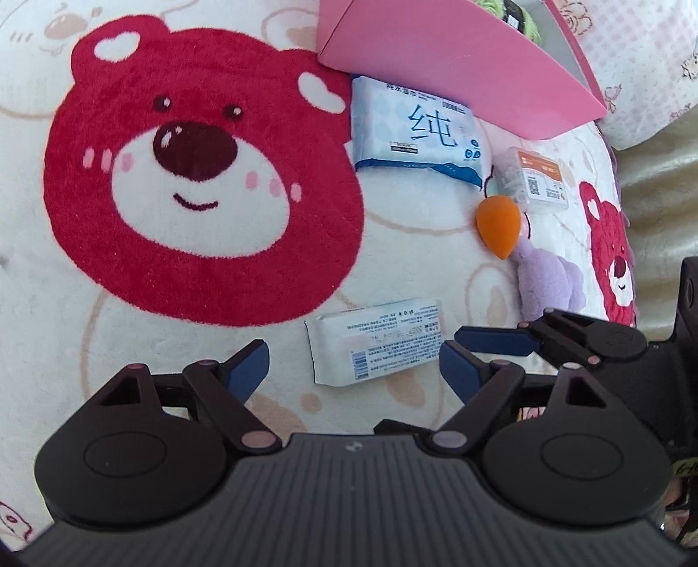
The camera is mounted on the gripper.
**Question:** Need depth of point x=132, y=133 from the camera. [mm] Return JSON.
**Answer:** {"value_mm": 161}

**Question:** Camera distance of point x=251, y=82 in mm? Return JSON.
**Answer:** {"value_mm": 199}

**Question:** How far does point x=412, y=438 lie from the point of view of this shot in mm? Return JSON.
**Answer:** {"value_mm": 61}

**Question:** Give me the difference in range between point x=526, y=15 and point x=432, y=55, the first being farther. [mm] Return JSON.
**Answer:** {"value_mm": 66}

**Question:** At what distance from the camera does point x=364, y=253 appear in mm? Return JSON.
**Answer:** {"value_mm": 222}

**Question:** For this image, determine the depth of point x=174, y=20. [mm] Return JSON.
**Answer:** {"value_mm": 175}

